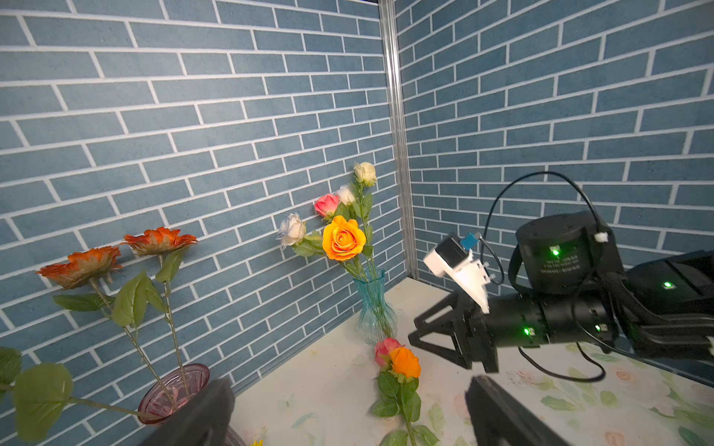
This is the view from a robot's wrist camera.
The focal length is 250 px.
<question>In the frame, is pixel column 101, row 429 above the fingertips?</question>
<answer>No.</answer>
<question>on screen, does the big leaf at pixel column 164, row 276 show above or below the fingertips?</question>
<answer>In the picture, the big leaf at pixel column 164, row 276 is above the fingertips.</answer>
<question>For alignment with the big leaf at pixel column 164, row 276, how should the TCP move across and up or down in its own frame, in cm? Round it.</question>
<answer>Move the gripper 31 cm to the left and 15 cm down.</answer>
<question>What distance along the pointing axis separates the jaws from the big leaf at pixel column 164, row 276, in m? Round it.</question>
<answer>About 0.28 m, forward only.</answer>
